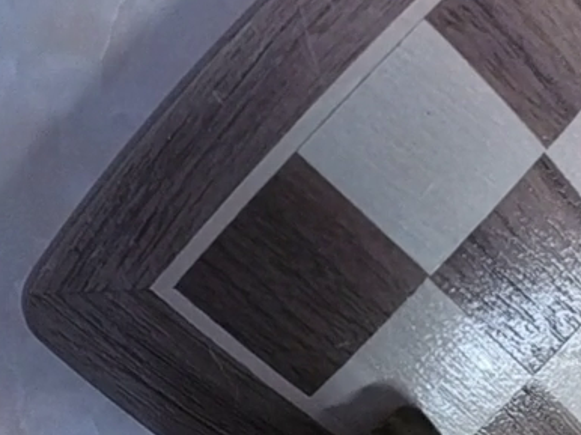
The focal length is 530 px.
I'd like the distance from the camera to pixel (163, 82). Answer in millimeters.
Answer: Depth: 106 millimeters.
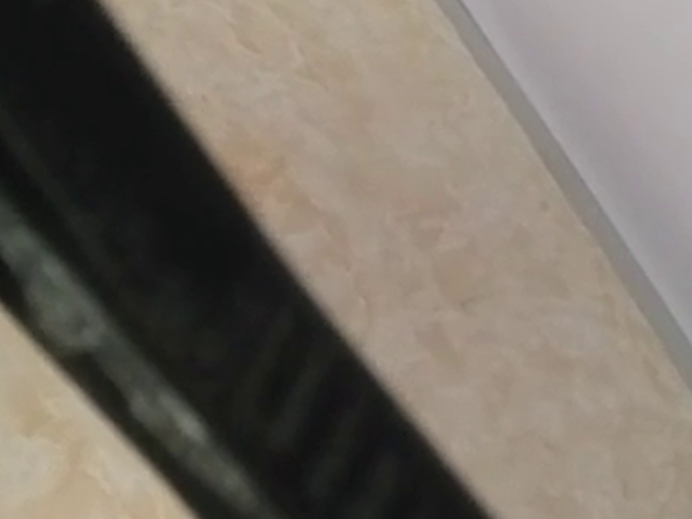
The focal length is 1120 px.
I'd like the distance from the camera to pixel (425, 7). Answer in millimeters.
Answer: Depth: 589 millimeters.
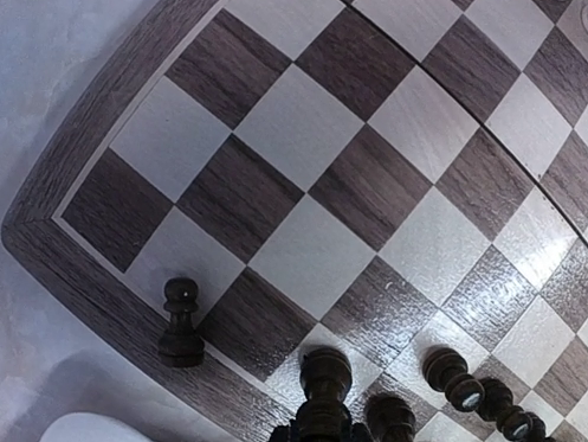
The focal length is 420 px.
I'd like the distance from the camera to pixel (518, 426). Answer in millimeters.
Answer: Depth: 116 millimeters.
